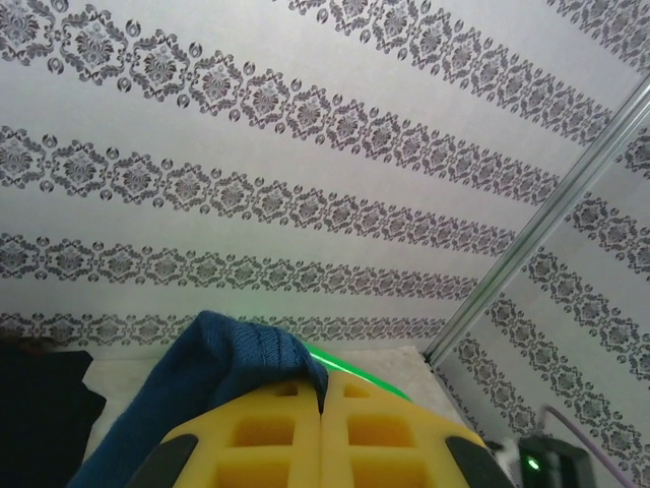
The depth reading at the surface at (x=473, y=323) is nine hundred fifty millimetres.
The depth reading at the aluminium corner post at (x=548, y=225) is eight hundred eight millimetres.
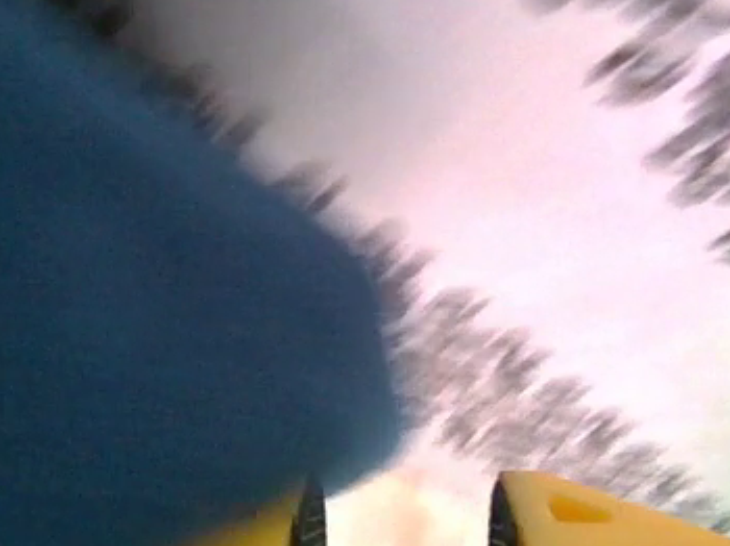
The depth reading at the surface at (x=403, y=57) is one hundred forty-one millimetres.
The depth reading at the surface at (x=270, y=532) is seventy-eight millimetres.
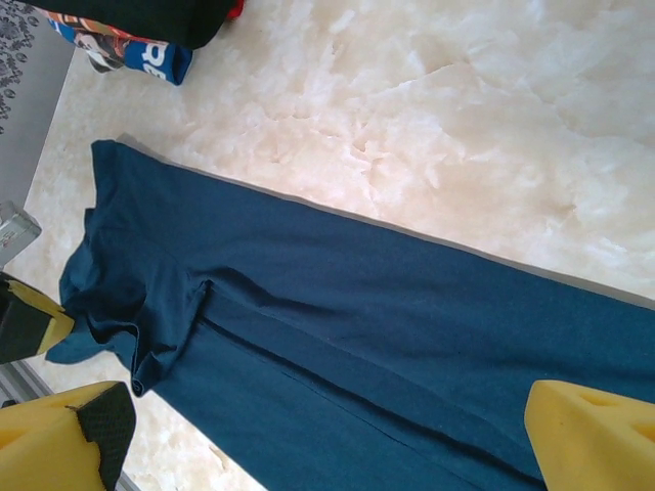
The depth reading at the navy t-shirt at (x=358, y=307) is two hundred ninety-seven millimetres.
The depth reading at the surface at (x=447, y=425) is two hundred fifty-four millimetres.
